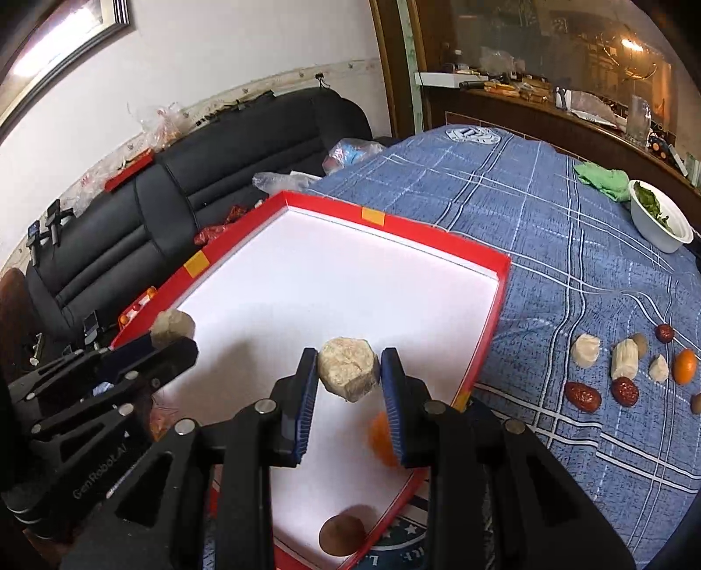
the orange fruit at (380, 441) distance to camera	4.5in.
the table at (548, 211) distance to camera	9.9in.
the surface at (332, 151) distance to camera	32.5in.
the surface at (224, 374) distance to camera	6.8in.
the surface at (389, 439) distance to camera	4.4in.
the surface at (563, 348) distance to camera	5.7in.
